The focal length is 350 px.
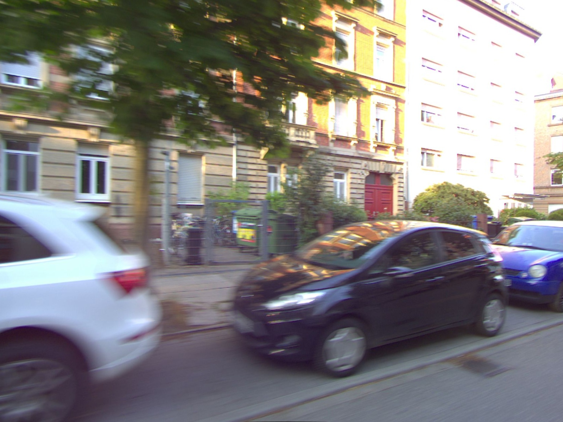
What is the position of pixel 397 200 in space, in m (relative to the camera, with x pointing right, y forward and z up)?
(7.09, 20.98, 0.58)

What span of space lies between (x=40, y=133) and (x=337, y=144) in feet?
43.2

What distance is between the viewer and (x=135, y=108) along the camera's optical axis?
4376 mm

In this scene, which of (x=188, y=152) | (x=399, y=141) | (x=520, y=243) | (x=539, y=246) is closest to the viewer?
(x=520, y=243)

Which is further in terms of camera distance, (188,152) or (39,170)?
(188,152)

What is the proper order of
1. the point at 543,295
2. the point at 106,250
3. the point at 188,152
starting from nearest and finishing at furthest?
the point at 106,250 < the point at 543,295 < the point at 188,152

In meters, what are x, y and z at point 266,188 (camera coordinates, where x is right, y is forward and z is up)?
(-0.72, 17.19, 1.09)

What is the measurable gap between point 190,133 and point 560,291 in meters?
7.21

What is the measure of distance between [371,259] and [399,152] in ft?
62.4

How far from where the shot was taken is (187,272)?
7.95 metres

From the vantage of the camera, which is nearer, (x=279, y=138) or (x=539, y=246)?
(x=279, y=138)

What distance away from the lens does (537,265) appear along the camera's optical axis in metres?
5.67

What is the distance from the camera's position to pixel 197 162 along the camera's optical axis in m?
15.3

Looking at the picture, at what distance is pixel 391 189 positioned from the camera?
69.3 ft

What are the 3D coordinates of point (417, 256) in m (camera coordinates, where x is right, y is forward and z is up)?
(1.76, 4.45, -0.56)

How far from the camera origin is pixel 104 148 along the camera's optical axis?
13.4 metres

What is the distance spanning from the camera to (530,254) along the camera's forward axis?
5938 mm

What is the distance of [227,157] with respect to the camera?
1559 cm

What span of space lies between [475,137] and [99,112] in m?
26.5

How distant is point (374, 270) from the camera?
3.82 metres

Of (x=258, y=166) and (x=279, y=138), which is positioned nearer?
(x=279, y=138)

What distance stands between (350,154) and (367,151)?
1.24 metres

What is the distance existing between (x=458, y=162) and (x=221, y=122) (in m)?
22.9
